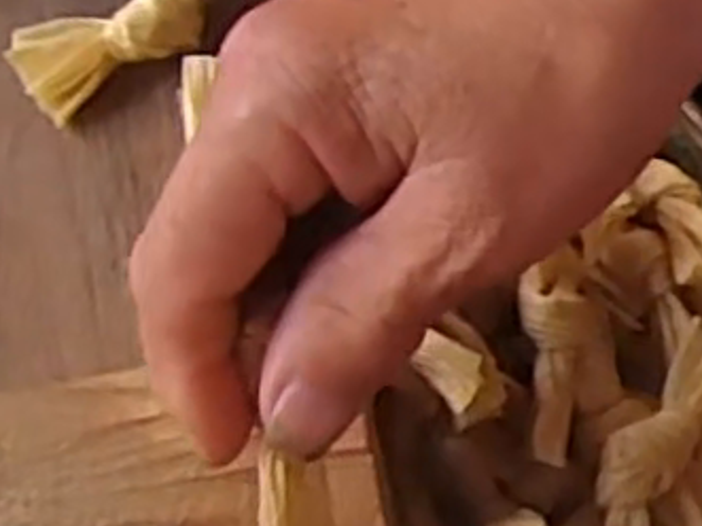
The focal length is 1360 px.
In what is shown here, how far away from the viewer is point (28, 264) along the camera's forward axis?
1.148 ft

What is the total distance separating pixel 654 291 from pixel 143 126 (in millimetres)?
146

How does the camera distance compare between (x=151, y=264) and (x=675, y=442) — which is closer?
(x=151, y=264)

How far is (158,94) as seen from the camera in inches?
14.40

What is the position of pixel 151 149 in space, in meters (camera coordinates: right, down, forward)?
(-0.052, -0.030, 0.364)

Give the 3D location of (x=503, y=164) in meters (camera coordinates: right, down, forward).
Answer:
(0.026, -0.017, 0.233)

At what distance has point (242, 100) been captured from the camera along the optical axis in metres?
0.24

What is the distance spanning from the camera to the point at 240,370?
0.26 m

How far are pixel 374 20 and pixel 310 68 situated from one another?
1.5 centimetres

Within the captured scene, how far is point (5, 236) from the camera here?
1.155ft

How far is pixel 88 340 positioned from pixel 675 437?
15.0cm

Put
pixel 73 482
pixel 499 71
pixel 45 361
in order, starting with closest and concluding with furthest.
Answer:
pixel 499 71 < pixel 73 482 < pixel 45 361

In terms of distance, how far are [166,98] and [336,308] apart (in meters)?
0.14

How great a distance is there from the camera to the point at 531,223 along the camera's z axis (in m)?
0.24

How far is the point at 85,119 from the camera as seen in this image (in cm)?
36.6

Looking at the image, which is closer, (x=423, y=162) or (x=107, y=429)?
(x=423, y=162)

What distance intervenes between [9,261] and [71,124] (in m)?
0.04

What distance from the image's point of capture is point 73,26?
366 millimetres

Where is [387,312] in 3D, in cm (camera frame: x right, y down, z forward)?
(0.6, 0.9, 24.4)

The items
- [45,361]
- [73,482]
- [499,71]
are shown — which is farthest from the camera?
[45,361]

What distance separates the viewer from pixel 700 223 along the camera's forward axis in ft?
1.19

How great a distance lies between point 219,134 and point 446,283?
0.05 meters
